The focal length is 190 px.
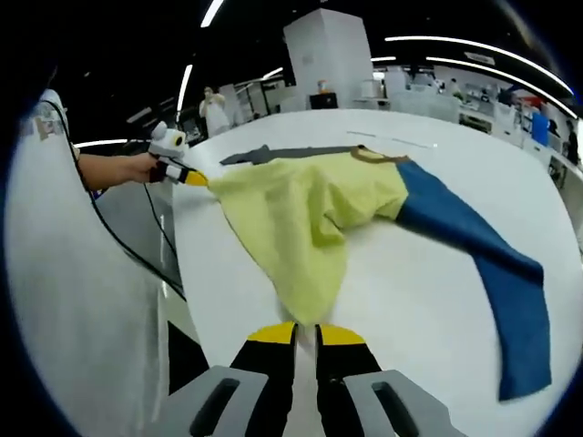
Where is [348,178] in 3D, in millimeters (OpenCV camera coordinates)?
(76, -87, 293)

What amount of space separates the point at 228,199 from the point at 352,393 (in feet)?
1.133

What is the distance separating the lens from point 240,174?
0.346 m

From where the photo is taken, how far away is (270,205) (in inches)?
10.34

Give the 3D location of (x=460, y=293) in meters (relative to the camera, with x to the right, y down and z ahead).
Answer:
(0.142, 0.054, 0.123)

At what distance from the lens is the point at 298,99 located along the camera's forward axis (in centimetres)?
158.0

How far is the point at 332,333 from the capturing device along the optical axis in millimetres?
88

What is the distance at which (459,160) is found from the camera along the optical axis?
0.304 meters

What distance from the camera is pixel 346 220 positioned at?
0.672ft

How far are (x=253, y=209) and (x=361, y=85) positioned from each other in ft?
9.390

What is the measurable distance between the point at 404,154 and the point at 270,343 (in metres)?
0.434

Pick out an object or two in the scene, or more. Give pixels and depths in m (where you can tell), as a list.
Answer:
- hem (310, 304): 0.144 m
- brown collar (374, 157): 0.347 m
- blue sleeve (492, 256)

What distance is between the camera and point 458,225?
0.161m

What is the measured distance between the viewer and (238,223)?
0.268m

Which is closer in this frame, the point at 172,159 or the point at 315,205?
the point at 315,205

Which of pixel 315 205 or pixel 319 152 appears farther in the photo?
pixel 319 152

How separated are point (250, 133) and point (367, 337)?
1103mm

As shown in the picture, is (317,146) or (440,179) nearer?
(440,179)
